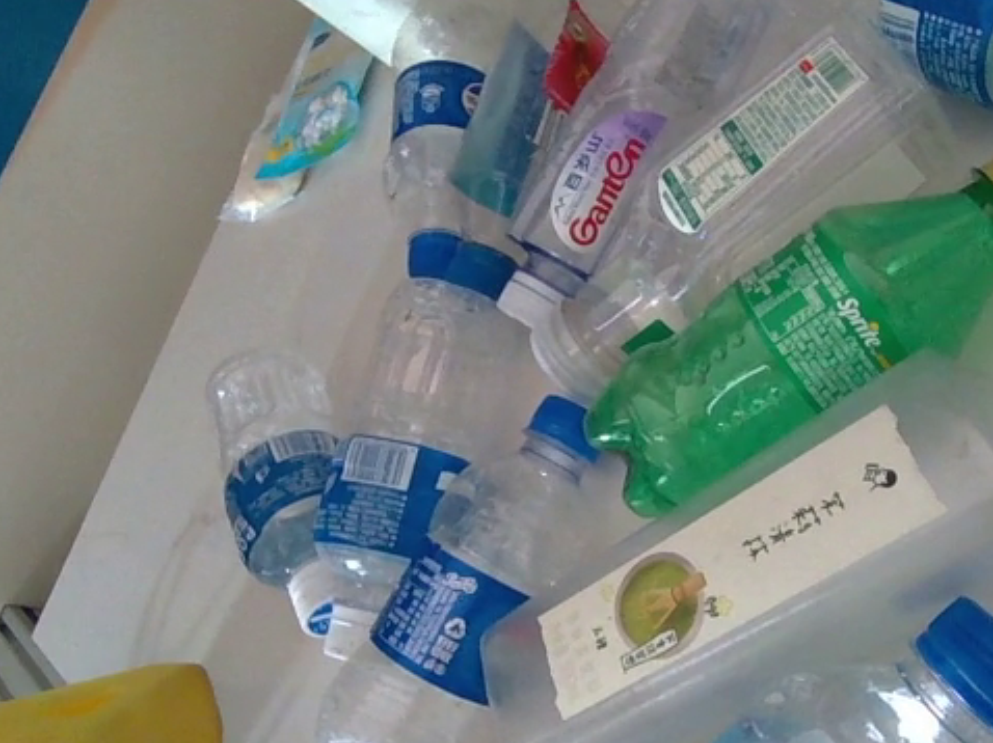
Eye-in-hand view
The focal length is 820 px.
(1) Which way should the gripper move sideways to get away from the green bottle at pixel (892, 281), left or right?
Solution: Left.
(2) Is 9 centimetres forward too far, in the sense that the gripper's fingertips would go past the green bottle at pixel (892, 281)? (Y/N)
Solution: N.
